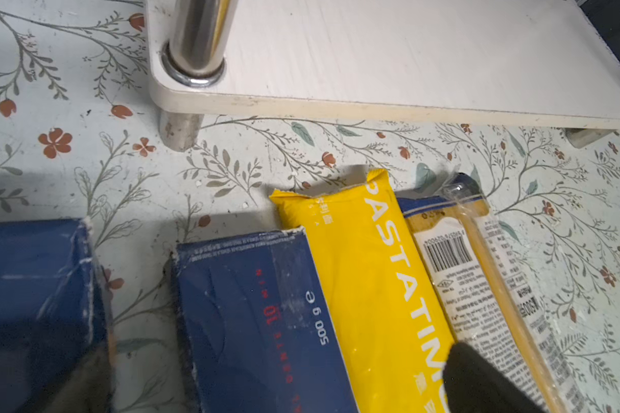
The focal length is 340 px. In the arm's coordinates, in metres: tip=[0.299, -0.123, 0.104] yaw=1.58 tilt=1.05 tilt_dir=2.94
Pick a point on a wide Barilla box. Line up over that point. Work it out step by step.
Wide Barilla box: pixel (261, 353)
Where the gripper would land: (225, 374)
Gap right in the image ≈ 0.015 m
Gap up in the image ≈ 0.008 m
Image right, in the arm's axes = (cos(yaw), sin(yaw)) = (cos(1.58), sin(1.58)) = (-0.009, 1.000)
Image up, in the arm's axes = (-sin(yaw), cos(yaw)) = (-1.000, -0.009)
Move = gap right * image right + gap up * image up = 0.015 * (-0.009, 1.000) + 0.008 * (-1.000, -0.009) = (-0.008, 0.015) m
New position = tip + move = (0.299, -0.123) + (-0.008, 0.015) = (0.291, -0.108) m
Length of the move = sqrt((-0.008)^2 + 0.015^2) = 0.017 m
Lined up already (within 0.02 m)? 0.017 < 0.02, so yes
